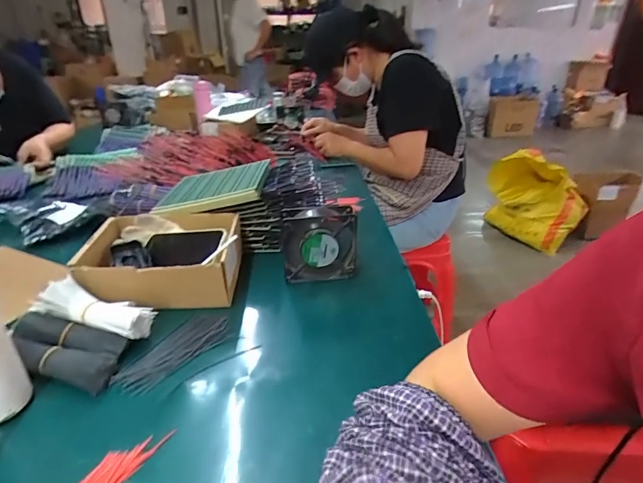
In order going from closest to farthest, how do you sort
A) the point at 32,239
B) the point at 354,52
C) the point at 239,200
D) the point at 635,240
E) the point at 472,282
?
1. the point at 635,240
2. the point at 239,200
3. the point at 32,239
4. the point at 354,52
5. the point at 472,282

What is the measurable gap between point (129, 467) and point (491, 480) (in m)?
0.327

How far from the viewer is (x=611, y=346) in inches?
9.26

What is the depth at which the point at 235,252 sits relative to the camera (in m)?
0.615

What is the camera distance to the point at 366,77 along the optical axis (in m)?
1.211

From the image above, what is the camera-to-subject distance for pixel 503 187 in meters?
2.211

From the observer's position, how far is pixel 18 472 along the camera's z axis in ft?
1.420

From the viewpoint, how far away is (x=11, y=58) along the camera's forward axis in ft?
4.633

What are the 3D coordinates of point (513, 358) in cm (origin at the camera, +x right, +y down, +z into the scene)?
(13.2, 8.0, 27.0)

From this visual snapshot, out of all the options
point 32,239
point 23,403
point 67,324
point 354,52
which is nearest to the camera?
point 23,403

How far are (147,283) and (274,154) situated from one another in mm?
957

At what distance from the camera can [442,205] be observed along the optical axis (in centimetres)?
124.0

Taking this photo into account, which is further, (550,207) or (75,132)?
(550,207)

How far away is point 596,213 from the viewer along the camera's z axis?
2282 millimetres

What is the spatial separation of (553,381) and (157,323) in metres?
0.506

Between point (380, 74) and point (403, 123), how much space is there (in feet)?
0.868

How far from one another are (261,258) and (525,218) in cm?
195.5

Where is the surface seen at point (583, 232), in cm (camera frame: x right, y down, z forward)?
(152.5, -5.2, 229.1)

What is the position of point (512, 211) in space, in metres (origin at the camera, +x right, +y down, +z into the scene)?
(1.080, -0.172, 2.221)

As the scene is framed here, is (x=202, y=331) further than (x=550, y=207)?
No

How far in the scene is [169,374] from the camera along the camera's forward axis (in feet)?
1.608

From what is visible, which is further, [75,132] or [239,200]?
[75,132]

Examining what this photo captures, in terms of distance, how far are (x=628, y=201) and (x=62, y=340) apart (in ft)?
9.010
